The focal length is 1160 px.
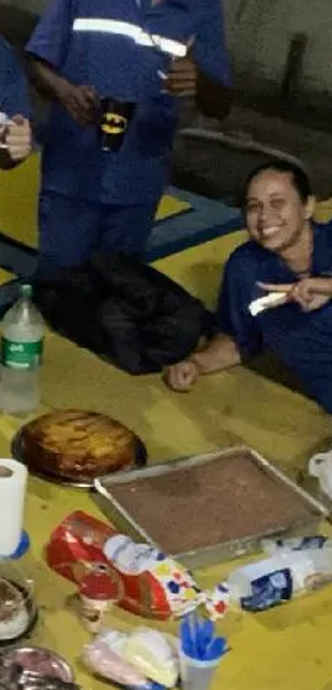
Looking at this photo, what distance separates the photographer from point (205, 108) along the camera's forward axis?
3.46 metres

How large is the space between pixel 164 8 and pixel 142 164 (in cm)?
44

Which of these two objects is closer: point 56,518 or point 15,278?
point 56,518

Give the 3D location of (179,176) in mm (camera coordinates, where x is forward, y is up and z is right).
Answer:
(5202, 752, 59)

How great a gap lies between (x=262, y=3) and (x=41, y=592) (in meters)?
4.96

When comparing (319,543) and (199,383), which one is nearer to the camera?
(319,543)

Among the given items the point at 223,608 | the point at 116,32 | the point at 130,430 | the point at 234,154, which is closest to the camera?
the point at 223,608

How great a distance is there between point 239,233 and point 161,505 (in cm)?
171

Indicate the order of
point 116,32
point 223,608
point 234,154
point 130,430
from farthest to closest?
1. point 234,154
2. point 116,32
3. point 130,430
4. point 223,608

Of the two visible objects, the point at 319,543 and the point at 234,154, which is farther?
the point at 234,154

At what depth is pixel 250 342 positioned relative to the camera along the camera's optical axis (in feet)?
9.09

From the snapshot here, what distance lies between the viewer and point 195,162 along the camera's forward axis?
5.37 m

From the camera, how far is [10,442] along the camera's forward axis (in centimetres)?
229

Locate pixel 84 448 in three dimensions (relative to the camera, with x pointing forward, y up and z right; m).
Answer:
(2.22, -0.20, -0.16)

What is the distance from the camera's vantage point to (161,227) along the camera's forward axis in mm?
4206

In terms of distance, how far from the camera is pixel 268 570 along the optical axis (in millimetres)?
1937

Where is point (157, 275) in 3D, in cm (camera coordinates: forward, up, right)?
(293, 17, -2)

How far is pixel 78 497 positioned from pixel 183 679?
516mm

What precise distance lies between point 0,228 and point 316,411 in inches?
72.2

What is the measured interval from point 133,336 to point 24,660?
1075 millimetres

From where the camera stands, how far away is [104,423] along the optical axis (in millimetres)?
2316

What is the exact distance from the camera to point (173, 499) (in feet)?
7.00

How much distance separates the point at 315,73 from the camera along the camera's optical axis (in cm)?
622
